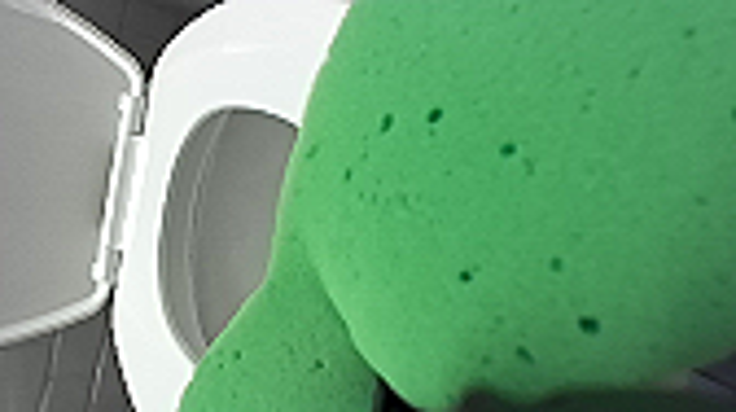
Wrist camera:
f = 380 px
closest between the raised lid at <59, 164> and the spot at pixel <164, 19>	the raised lid at <59, 164>
shallower of the spot at pixel <238, 181> and the spot at pixel <63, 379>	the spot at pixel <238, 181>
sensor-to-spot at pixel <72, 313> distance	0.41 m
depth of the spot at pixel <230, 287>	0.46 m
